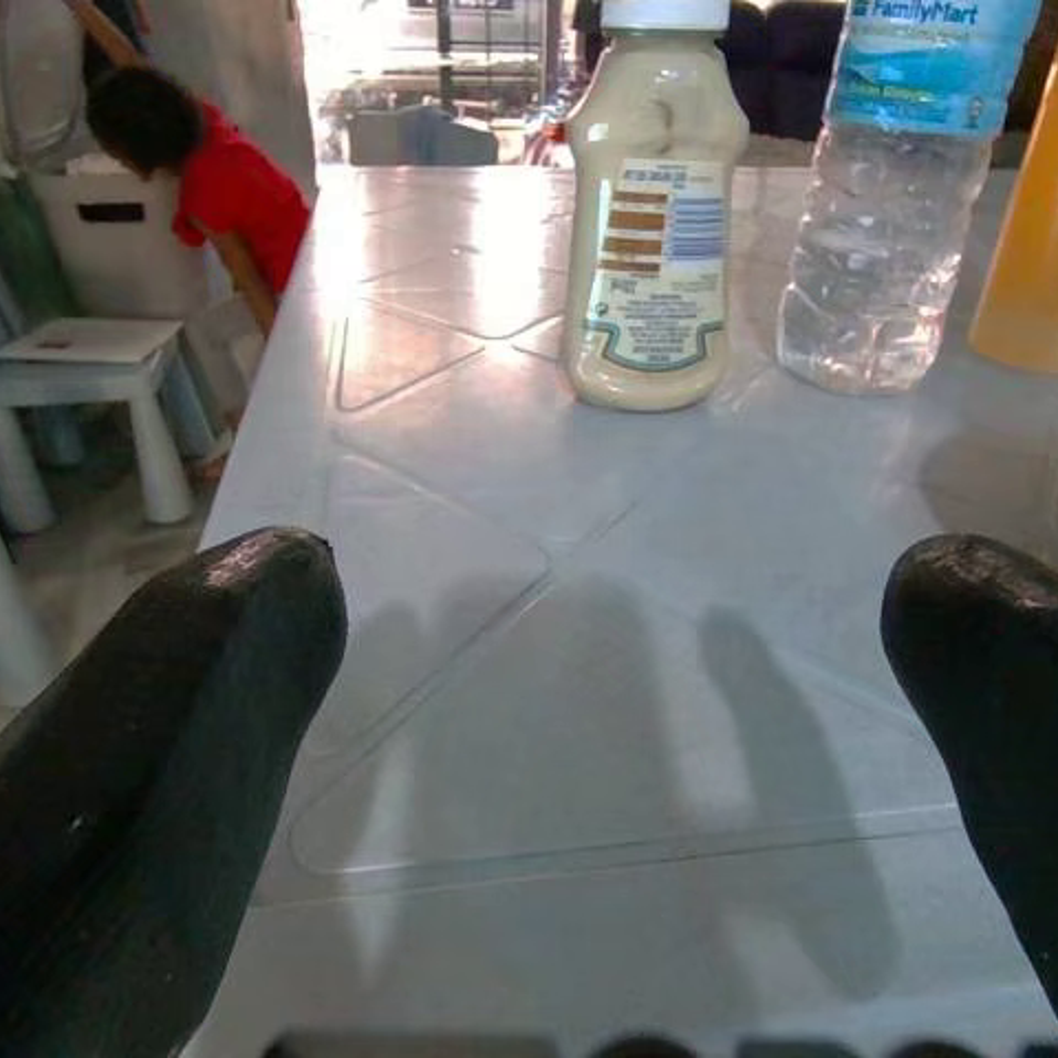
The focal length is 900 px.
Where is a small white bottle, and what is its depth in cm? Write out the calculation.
Pixel: (655, 131)
Edge pixels: (579, 203), (726, 206)
Size in pixels = sqrt((726 - 579)^2 + (206 - 203)^2) = 147 px
Real size ≈ 4.9 cm
Distance from the camera = focal length * real size / size in pixels = 900 * 4.9 / 147 = 30.0 cm
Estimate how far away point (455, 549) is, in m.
0.243
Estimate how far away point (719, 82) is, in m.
0.278
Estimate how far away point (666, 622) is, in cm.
21.8
